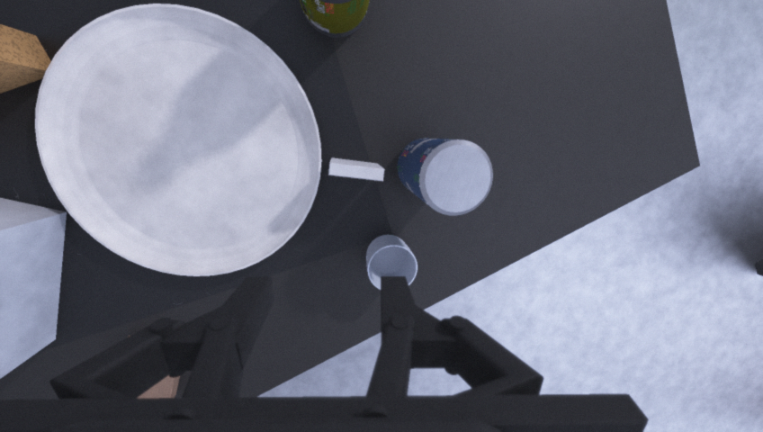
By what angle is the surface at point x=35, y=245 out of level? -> 90°
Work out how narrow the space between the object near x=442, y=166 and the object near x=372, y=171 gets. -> 24 millimeters
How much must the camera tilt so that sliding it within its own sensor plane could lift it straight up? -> 74°
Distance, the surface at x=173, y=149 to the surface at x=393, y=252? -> 275 millimeters
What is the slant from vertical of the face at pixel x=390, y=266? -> 89°
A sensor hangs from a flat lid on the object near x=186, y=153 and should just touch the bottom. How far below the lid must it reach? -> 15 millimeters
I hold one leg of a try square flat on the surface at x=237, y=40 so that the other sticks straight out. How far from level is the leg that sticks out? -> 64°
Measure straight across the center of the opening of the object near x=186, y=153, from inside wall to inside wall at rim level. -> 273 millimeters
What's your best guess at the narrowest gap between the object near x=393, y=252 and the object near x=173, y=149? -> 84 millimeters
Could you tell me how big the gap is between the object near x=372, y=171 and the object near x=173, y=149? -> 10 millimeters
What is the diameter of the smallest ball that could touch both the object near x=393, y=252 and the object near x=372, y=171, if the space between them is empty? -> 76 millimeters
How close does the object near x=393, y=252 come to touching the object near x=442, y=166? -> 58 millimeters
